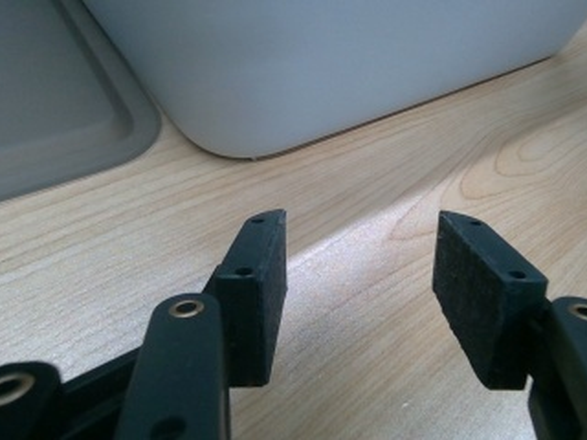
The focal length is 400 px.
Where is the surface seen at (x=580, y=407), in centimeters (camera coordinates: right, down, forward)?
(3.8, 2.5, 4.9)

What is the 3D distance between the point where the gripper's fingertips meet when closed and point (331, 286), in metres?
0.03

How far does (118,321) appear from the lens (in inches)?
4.68

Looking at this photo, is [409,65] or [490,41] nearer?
[409,65]

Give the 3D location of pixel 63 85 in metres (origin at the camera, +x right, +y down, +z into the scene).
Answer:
(-0.097, -0.057, 0.174)

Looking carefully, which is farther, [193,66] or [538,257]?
[538,257]

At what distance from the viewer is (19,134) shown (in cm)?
15.5

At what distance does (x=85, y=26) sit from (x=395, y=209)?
177 mm

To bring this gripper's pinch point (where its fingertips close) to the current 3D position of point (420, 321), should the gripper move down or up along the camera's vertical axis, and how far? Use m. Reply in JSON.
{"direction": "down", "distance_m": 0.027}

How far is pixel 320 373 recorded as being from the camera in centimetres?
11.6

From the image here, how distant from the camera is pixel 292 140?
0.543ft

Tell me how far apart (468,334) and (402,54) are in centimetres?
12.4

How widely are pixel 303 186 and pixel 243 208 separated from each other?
2.7cm

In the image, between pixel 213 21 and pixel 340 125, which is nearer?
pixel 213 21

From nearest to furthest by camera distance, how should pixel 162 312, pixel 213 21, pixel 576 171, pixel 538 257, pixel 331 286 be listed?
pixel 162 312
pixel 213 21
pixel 331 286
pixel 538 257
pixel 576 171

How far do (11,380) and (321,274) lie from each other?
0.311ft

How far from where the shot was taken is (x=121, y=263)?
13.1 centimetres

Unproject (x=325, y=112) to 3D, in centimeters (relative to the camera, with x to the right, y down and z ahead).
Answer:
(1.3, -4.4, 16.3)

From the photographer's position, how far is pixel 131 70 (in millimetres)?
190

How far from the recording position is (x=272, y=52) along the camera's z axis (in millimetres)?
125

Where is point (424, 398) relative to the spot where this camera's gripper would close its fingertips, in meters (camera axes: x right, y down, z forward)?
(0.021, 0.046, 0.003)

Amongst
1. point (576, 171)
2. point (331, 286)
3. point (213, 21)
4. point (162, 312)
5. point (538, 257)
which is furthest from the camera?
point (576, 171)

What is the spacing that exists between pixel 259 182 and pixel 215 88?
0.04 meters

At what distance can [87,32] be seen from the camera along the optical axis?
0.20 metres

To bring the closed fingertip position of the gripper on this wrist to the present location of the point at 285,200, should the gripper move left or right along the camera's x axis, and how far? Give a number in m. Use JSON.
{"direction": "left", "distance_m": 0.021}

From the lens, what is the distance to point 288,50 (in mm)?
127

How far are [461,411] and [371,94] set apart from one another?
12.7cm
